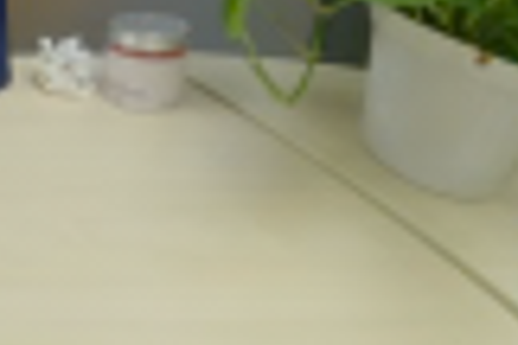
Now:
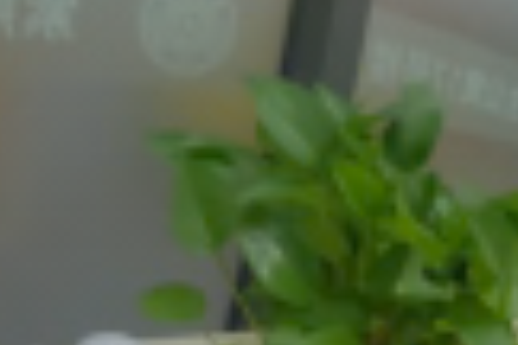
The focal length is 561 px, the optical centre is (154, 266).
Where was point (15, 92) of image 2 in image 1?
out of view
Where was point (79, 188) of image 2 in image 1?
out of view
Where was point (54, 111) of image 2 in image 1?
out of view
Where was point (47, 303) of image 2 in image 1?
[105, 22]
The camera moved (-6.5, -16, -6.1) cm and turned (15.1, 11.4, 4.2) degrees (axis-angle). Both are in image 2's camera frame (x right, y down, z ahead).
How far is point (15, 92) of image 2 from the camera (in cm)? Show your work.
In image 1: out of view, so can't triangulate
Depth ≈ 58.2 cm
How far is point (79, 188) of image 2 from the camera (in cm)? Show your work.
In image 1: out of view, so can't triangulate
Depth ≈ 65.9 cm
